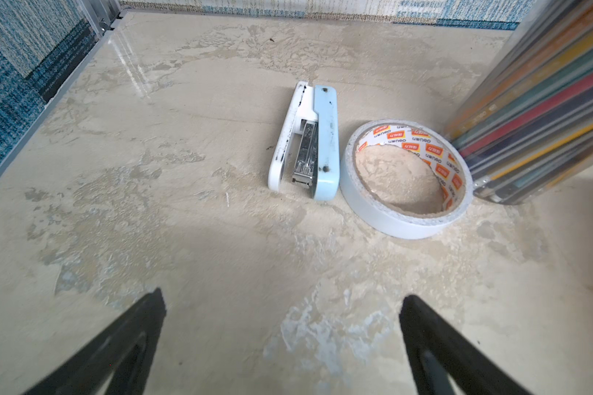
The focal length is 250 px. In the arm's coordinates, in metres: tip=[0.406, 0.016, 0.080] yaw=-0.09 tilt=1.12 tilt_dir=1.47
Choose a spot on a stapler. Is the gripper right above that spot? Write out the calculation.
Stapler: pixel (305, 142)
Going straight down, the gripper lands at: (283, 328)
Gap right in the picture ~ 0.016 m
Gap up in the picture ~ 0.113 m
Picture right, in the arm's axes = (cos(yaw), sin(yaw)) = (cos(-0.09), sin(-0.09)) = (0.996, -0.090)
Picture up, in the arm's axes = (-sin(yaw), cos(yaw)) = (0.090, 0.996)
Move = gap right * picture right + gap up * picture up = 0.016 * (0.996, -0.090) + 0.113 * (0.090, 0.996) = (0.026, 0.111) m
Goal = tip + move = (0.406, 0.016) + (0.026, 0.111) = (0.432, 0.127) m
Distance to move = sqrt(0.026**2 + 0.111**2) = 0.114 m
Lined up (within 0.02 m)? 0.114 >= 0.02, so no
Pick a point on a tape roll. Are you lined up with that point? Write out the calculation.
Tape roll: pixel (404, 180)
Going straight down, the gripper lands at: (283, 328)
Gap right in the picture ~ 0.098 m
Gap up in the picture ~ 0.097 m
Picture right, in the arm's axes = (cos(yaw), sin(yaw)) = (cos(-0.09), sin(-0.09)) = (0.996, -0.090)
Picture up, in the arm's axes = (-sin(yaw), cos(yaw)) = (0.090, 0.996)
Move = gap right * picture right + gap up * picture up = 0.098 * (0.996, -0.090) + 0.097 * (0.090, 0.996) = (0.106, 0.088) m
Goal = tip + move = (0.406, 0.016) + (0.106, 0.088) = (0.512, 0.104) m
Distance to move = sqrt(0.106**2 + 0.088**2) = 0.138 m
Lined up (within 0.02 m)? 0.138 >= 0.02, so no
